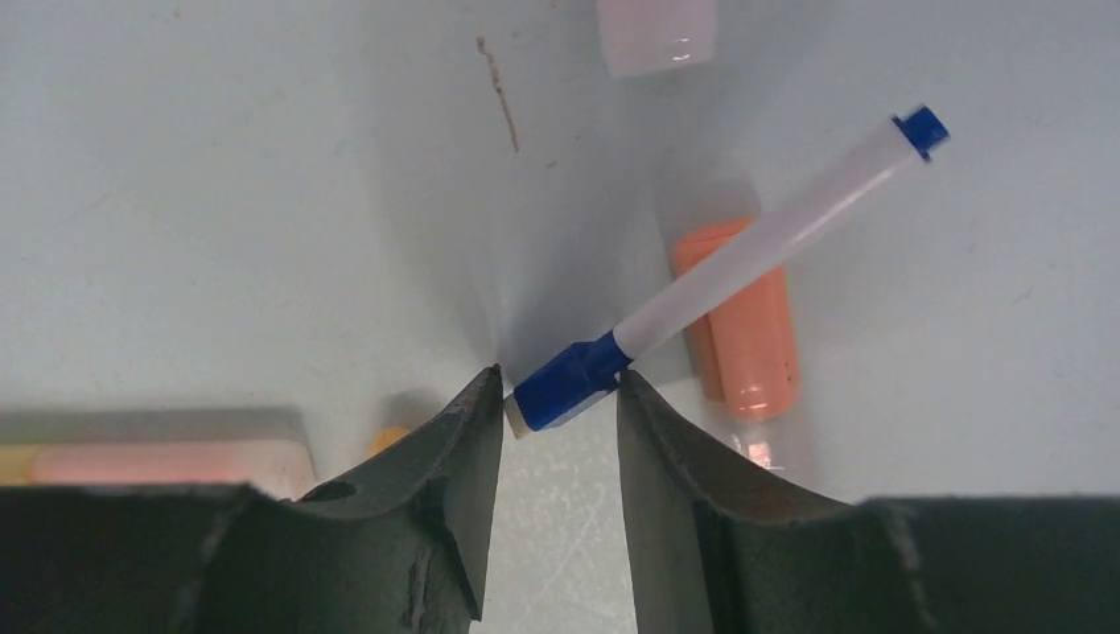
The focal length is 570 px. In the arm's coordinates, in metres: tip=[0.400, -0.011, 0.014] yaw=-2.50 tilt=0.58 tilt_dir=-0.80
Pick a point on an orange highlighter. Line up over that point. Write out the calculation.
Orange highlighter: at (740, 337)
Where the gripper would land: (558, 381)
Error right in the image ~ 0.042 m
Error up in the image ~ 0.018 m
Image right, in the arm's axes = (cos(yaw), sin(yaw)) = (cos(-2.50), sin(-2.50)) = (-0.801, -0.598)
Image up, in the arm's axes = (-sin(yaw), cos(yaw)) = (0.598, -0.801)
Move = error right * image right + error up * image up = 0.042 * (-0.801, -0.598) + 0.018 * (0.598, -0.801) = (-0.023, -0.040) m
Goal = tip + move = (0.400, -0.011) + (-0.023, -0.040) = (0.377, -0.051) m
Length of the move = sqrt((-0.023)**2 + (-0.040)**2) = 0.046 m
Lined up to begin with (within 0.02 m)? 0.046 >= 0.02, so no
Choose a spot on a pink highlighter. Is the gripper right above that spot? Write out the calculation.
Pink highlighter: at (655, 32)
Where the gripper would land: (558, 381)
Error right in the image ~ 0.022 m
Error up in the image ~ 0.082 m
Image right, in the arm's axes = (cos(yaw), sin(yaw)) = (cos(-2.50), sin(-2.50)) = (-0.801, -0.598)
Image up, in the arm's axes = (-sin(yaw), cos(yaw)) = (0.598, -0.801)
Move = error right * image right + error up * image up = 0.022 * (-0.801, -0.598) + 0.082 * (0.598, -0.801) = (0.031, -0.079) m
Goal = tip + move = (0.400, -0.011) + (0.031, -0.079) = (0.431, -0.090) m
Length of the move = sqrt(0.031**2 + (-0.079)**2) = 0.085 m
Lined up (within 0.02 m)? 0.085 >= 0.02, so no
